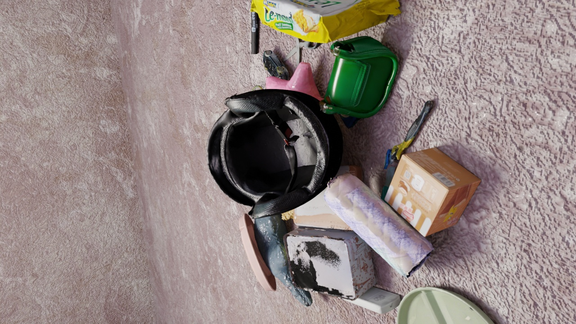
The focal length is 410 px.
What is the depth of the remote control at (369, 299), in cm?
84.3
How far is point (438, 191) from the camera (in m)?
0.604
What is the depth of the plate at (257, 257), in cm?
115.0
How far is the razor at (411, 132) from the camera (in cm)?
69.2
